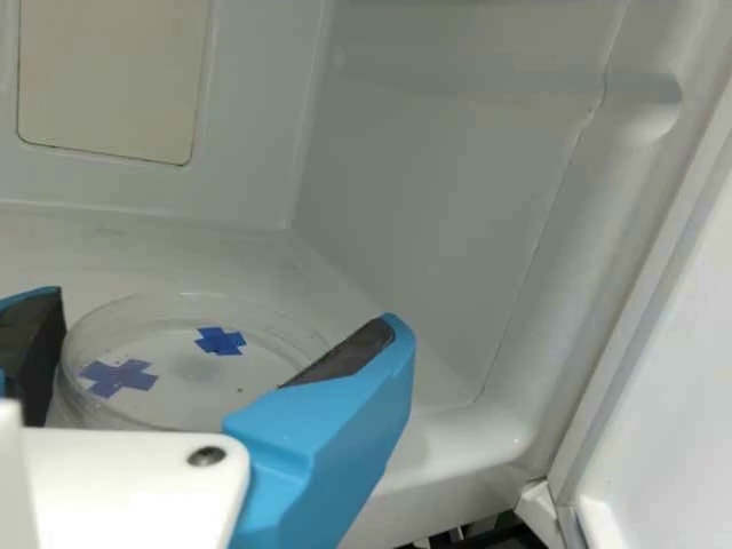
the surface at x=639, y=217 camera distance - 17.6 centimetres
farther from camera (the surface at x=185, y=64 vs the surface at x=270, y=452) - the surface at x=185, y=64
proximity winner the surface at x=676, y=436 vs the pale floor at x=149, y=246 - the surface at x=676, y=436
